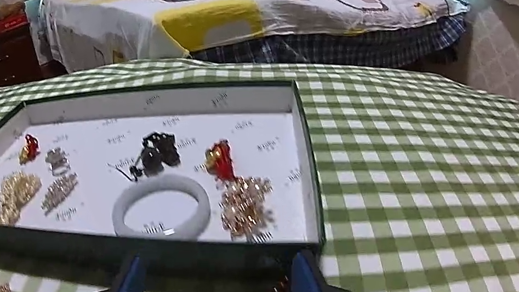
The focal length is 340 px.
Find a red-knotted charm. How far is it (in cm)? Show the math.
Position in the image: (219, 162)
Endpoints: (215, 144), (222, 181)
Size in the image = √((222 - 215)² + (181 - 144)²) = 38 px
Physical size ≈ 3.2 cm
Depth = focal length · physical size / size in the image = 340 · 3.2 / 38 = 28.6 cm
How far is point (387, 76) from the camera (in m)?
0.464
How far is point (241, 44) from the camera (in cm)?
63.2
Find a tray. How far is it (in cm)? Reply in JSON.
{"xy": [100, 130], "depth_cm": 35.1}
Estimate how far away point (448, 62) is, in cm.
128.9
